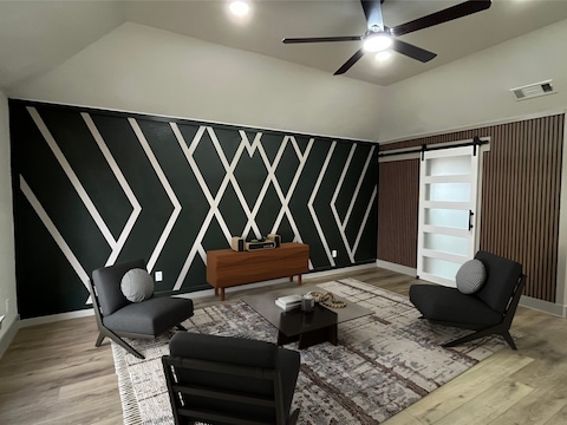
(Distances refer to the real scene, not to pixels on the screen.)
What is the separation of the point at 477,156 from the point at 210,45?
4016 mm

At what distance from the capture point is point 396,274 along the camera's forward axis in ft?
18.9

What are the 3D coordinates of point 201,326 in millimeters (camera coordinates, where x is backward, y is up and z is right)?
(-3480, -1295, -934)

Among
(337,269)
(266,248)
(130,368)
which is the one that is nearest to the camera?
(130,368)

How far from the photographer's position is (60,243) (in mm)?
3668

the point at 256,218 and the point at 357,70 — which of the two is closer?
the point at 357,70

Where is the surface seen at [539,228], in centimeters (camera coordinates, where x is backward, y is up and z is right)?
(-395, -21, 332)

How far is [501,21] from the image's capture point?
298cm

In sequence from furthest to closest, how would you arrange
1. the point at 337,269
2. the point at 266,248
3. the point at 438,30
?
the point at 337,269, the point at 266,248, the point at 438,30

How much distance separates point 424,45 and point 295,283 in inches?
149

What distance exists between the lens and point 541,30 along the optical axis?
3113 mm

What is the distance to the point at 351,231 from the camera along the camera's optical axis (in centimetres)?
600

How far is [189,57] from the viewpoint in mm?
3483

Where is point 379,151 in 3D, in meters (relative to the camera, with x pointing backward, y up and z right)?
(-6.22, 1.24, 1.96)

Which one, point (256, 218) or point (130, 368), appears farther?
point (256, 218)

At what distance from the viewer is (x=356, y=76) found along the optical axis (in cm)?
443

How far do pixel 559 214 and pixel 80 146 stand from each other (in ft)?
19.4

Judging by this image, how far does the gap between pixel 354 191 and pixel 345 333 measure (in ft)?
10.8

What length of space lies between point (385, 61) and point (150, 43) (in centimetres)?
279

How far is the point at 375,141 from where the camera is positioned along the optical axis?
6127 millimetres

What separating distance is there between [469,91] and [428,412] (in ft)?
12.9

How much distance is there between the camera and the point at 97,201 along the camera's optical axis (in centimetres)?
384

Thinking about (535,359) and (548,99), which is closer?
(535,359)
